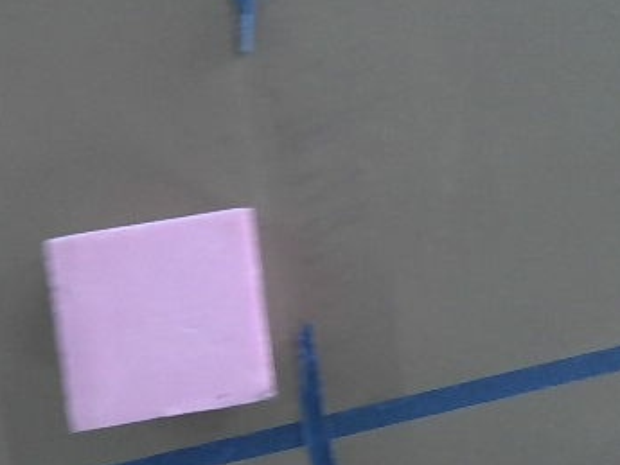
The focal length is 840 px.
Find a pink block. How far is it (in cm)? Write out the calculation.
Position in the image: (159, 300)
Endpoints: (58, 335), (264, 302)
Size in pixels = √((264 - 58)² + (335 - 302)²) = 209 px
Actual size ≈ 6.3 cm
Depth = focal length · actual size / size in pixels = 840 · 6.3 / 209 = 25.3 cm
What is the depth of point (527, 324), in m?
0.316
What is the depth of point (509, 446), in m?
0.317
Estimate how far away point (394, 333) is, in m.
0.313
